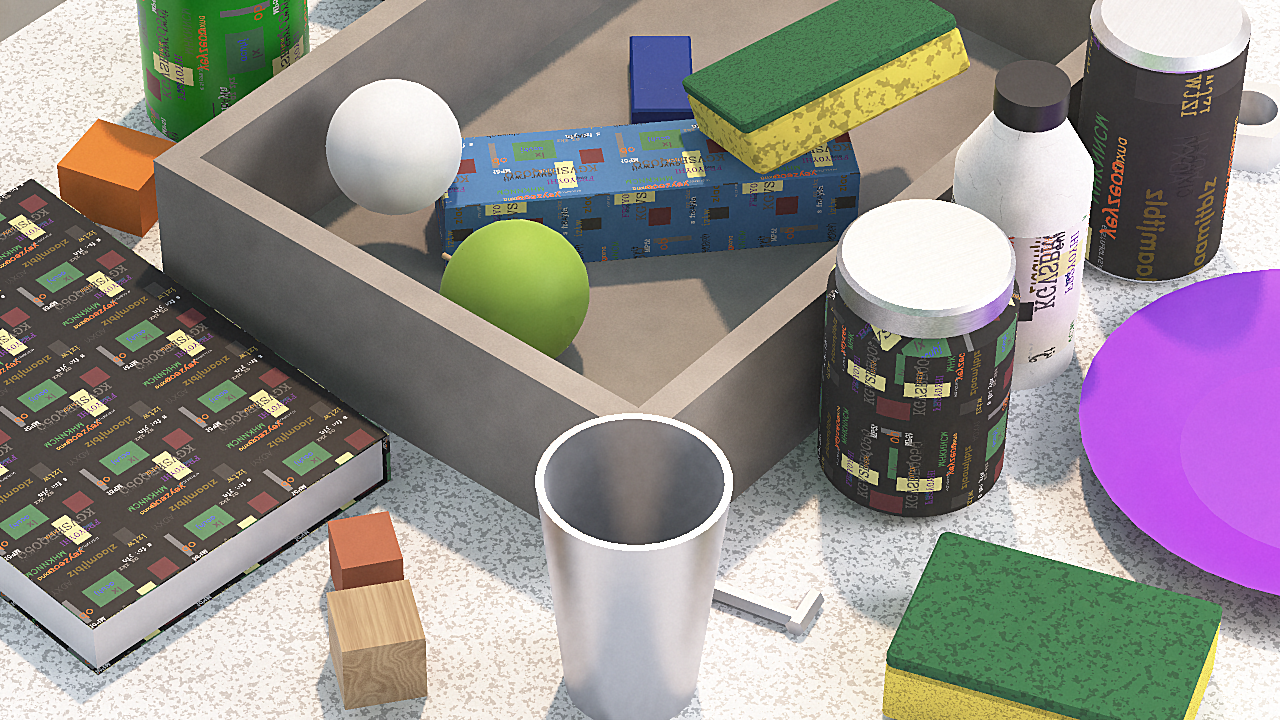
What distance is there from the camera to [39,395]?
5.273 feet

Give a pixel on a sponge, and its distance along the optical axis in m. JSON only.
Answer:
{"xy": [824, 77], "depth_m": 1.656}

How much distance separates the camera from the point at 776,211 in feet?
5.585

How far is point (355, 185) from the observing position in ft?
5.427

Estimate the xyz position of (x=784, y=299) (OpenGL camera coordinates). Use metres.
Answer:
(0.057, 0.024, -1.582)

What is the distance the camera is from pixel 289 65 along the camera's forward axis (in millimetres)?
1743

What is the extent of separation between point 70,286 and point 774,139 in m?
0.297

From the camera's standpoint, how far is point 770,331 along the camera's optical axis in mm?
1568

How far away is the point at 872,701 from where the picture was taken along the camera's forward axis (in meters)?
1.525

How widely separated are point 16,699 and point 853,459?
1.113 ft

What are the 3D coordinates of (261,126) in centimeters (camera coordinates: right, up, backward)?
(-15.8, 9.7, -166.8)

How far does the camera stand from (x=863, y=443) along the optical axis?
5.162 feet

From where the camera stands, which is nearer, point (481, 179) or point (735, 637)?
point (735, 637)

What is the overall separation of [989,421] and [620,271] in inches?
8.10

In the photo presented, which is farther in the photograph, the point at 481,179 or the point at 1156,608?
the point at 481,179

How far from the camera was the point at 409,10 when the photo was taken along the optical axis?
1718mm

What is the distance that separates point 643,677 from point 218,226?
0.285 m

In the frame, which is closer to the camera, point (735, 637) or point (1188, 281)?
point (735, 637)
